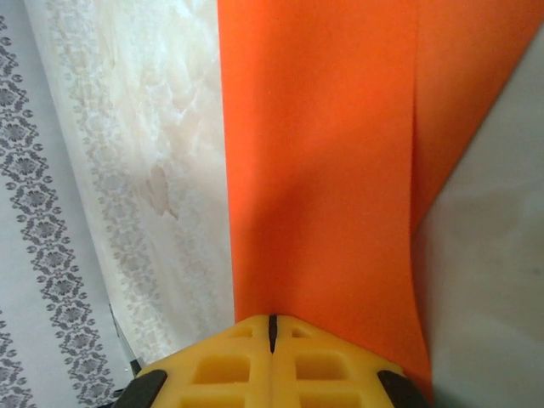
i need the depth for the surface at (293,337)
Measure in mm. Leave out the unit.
79
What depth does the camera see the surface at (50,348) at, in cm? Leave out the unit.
63.9
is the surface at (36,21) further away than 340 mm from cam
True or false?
true
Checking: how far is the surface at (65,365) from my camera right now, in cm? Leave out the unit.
65.8
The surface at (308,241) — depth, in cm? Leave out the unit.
7.8
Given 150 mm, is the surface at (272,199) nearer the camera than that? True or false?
true
